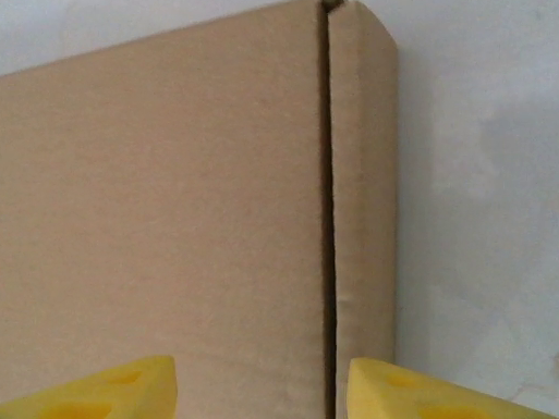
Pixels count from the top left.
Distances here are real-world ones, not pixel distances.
<question>How much is the distance from pixel (215,371) to pixel (61,404)? A rough figure will do.</question>
<answer>~0.07 meters</answer>
<question>If you measured straight from pixel (104,212) to pixel (408,260) with a ruler, what would you get? A rough figure will do.</question>
<answer>About 0.11 meters apart.</answer>
<question>whats closer to the camera pixel (409,161) or pixel (61,404)</question>
<answer>Pixel (61,404) is in front.</answer>
<question>What's the z-distance of pixel (408,260) from the camera? A rough figure will do.</question>
<answer>That's 0.16 meters.</answer>
<question>Give me the range from the camera to pixel (104,212). A rough figure will do.</question>
<answer>The camera is 0.15 meters from pixel (104,212).</answer>
<question>Tell me the distance from the camera to pixel (464,127). A rough figure will do.</question>
<answer>The depth is 0.14 meters.</answer>
